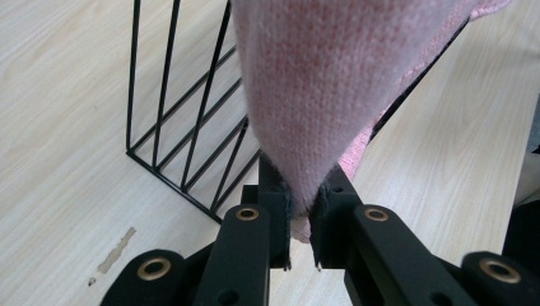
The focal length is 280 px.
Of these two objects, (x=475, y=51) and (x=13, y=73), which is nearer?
(x=13, y=73)

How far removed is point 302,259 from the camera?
0.24 meters

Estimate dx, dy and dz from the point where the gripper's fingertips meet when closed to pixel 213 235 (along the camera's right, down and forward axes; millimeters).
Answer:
(-58, 62, 122)

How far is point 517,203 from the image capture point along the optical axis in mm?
383

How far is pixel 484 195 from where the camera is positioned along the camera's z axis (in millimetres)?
276

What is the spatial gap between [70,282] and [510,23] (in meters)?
0.59

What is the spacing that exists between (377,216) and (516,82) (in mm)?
400

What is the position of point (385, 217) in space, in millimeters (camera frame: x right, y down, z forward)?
(29, 16, 70)

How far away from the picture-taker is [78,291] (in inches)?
8.26

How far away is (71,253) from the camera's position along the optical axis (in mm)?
219

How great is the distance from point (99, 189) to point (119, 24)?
0.636ft

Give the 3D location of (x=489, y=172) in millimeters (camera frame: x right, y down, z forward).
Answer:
(230, 20, 287)

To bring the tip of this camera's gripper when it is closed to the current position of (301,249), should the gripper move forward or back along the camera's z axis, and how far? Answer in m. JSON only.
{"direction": "forward", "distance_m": 0.125}

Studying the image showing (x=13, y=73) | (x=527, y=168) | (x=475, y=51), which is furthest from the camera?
(x=527, y=168)

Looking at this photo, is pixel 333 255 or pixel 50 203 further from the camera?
pixel 50 203

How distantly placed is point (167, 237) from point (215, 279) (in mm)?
201

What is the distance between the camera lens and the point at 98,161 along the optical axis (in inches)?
9.85

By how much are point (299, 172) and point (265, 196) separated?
0.039ft

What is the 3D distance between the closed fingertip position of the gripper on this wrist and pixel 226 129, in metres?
0.17

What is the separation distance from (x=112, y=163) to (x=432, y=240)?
0.30 meters

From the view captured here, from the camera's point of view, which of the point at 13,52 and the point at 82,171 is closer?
the point at 82,171

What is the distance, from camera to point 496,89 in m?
0.33

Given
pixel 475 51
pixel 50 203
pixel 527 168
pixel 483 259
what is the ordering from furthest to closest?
pixel 527 168 → pixel 475 51 → pixel 50 203 → pixel 483 259

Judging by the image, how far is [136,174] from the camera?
0.816 ft

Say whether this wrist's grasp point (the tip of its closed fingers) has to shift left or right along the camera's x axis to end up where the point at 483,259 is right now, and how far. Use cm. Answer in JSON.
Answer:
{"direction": "right", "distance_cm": 3.3}

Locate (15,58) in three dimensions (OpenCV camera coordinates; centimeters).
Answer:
(-26.2, -9.8, 28.3)

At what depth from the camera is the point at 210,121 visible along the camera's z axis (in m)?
0.28
